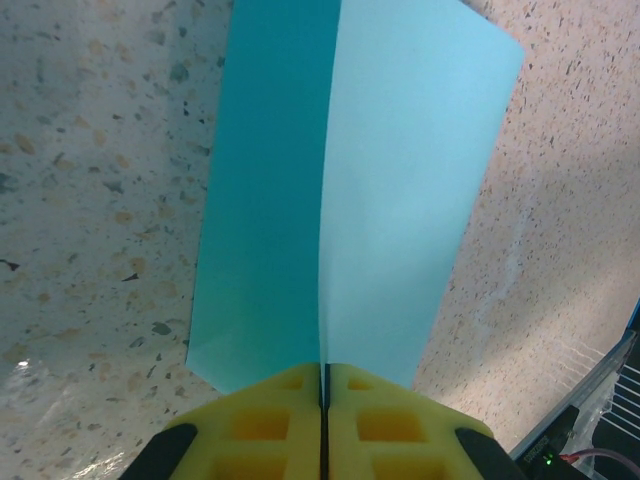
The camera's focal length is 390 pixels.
- Is the spot at pixel (415, 259) or is the spot at pixel (425, 437) the farther one from the camera?
= spot at pixel (415, 259)
- Figure out whether the spot at pixel (532, 262) or the spot at pixel (590, 293) is nearer the camera.
= spot at pixel (532, 262)
- So how far away from us is the spot at pixel (595, 151) in this picture? Report lengths in cm. Leave out the unit.
= 22.7
- If you stretched a string from the spot at pixel (198, 92) straight to the spot at pixel (425, 437), how long would it be? Report lengths in cm. Leave out the unit.
= 7.7
